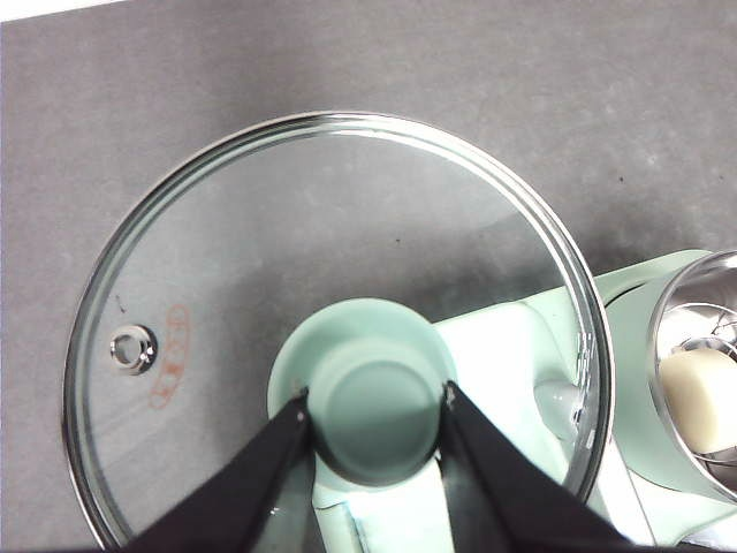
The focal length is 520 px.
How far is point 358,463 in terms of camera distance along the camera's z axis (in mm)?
100

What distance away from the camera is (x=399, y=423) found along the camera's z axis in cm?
10.2

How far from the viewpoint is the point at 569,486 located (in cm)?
17.0

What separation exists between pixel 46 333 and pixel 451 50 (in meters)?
0.436

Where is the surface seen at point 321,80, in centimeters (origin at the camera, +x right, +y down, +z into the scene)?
(-5.1, -18.4, 48.9)

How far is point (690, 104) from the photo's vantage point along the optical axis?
0.526 metres

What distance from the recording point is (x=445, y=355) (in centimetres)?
11.7

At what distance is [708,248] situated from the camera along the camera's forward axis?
0.488 meters

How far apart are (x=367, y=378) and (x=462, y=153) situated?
108 millimetres

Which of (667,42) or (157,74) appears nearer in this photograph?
(157,74)

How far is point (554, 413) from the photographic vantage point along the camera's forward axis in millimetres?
326

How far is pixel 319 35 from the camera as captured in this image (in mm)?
502

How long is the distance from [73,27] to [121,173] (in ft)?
0.507

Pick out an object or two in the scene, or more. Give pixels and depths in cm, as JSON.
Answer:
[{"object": "smooth cream bun", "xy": [701, 396], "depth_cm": 32.0}]

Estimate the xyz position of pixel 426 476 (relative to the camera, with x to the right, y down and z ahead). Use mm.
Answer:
(30, 120, 315)

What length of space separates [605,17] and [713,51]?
0.120 metres

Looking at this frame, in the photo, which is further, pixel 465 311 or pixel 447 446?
pixel 465 311

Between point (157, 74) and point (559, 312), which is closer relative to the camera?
point (559, 312)
